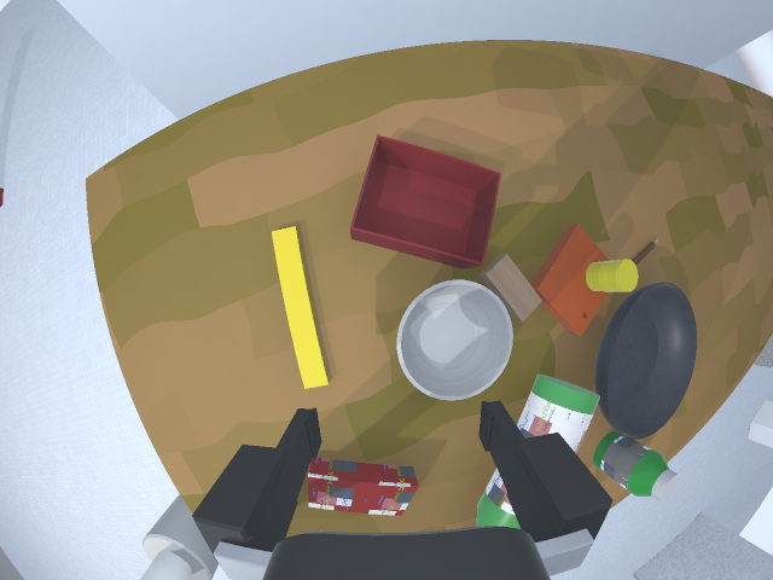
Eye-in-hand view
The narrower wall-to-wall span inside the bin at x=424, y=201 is 6.4 cm.
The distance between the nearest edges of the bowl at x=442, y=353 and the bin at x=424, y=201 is 1.1 cm.
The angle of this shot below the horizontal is 85 deg.
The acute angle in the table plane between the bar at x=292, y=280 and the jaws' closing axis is 81 deg.
